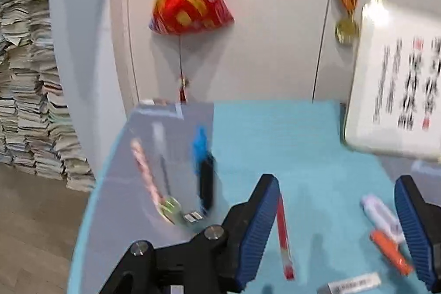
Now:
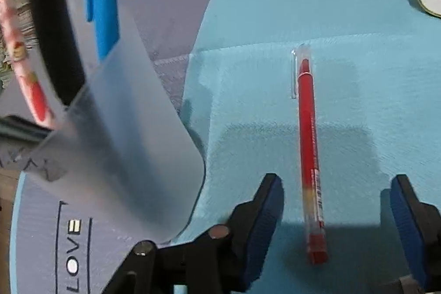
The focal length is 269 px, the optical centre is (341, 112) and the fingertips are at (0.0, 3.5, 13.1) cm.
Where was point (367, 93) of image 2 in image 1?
[305, 204]
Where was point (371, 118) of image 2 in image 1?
[311, 217]
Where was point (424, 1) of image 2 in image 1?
[348, 140]
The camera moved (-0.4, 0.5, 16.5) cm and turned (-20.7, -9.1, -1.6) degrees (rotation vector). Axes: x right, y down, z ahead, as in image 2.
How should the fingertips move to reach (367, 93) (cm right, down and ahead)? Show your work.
Match in image 1: (305, 204)
Lens distortion: too large to triangulate
Estimated depth ≈ 17.7 cm
Right of the camera = (x − centre x) × depth / focal length = (367 − 341) × 17.7 / 269 = 1.7 cm
Down from the camera = (y − centre y) × depth / focal length = (93 − 112) × 17.7 / 269 = -1.3 cm
From the fingertips = (right, down, depth) − fingertips = (1.7, -1.3, 17.7) − (0.0, 3.5, 13.1) = (1.7, -4.8, 4.6) cm
Is that point where the fingertips would close? no
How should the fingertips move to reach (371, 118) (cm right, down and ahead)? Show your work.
Match in image 1: (311, 217)
Lens distortion: too large to triangulate
Estimated depth ≈ 16.5 cm
Right of the camera = (x − centre x) × depth / focal length = (371 − 341) × 16.5 / 269 = 1.8 cm
Down from the camera = (y − centre y) × depth / focal length = (118 − 112) × 16.5 / 269 = 0.4 cm
From the fingertips = (right, down, depth) − fingertips = (1.8, 0.4, 16.5) − (0.0, 3.5, 13.1) = (1.8, -3.1, 3.4) cm
Is that point where the fingertips would close? no
